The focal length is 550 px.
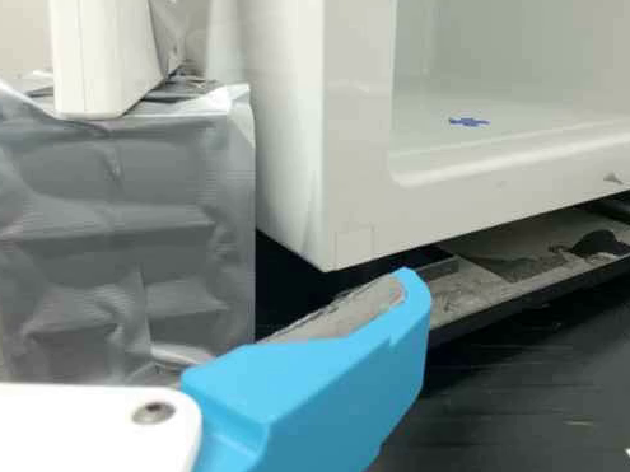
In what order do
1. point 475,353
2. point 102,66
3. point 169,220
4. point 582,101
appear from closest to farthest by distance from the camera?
point 102,66 → point 169,220 → point 475,353 → point 582,101

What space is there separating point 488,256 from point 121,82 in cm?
20.1

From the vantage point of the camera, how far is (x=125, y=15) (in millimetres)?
189

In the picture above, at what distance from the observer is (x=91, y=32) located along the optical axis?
0.584 ft

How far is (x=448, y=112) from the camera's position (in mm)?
366

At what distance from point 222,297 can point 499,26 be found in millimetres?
349

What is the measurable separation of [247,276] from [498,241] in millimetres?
159

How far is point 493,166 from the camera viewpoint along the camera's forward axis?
0.871ft

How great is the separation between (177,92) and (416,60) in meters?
0.350

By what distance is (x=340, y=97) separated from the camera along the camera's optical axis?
8.21 inches

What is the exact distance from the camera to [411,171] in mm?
248

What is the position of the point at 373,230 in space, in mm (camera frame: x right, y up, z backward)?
(26, 2, -241)

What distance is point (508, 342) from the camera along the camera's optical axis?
0.892 feet

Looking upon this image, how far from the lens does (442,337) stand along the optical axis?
0.820 feet

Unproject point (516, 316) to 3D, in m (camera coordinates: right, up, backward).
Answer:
(0.104, -0.042, -0.287)

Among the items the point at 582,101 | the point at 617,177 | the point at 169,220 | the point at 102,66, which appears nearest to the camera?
the point at 102,66

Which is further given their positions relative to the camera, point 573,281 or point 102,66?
point 573,281

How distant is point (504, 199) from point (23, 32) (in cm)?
71.4

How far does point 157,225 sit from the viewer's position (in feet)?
0.676

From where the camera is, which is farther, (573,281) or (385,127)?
(573,281)

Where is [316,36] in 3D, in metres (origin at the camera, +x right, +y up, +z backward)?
(0.000, 0.072, -0.196)

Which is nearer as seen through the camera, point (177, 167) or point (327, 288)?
point (177, 167)

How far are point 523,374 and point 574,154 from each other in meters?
0.121
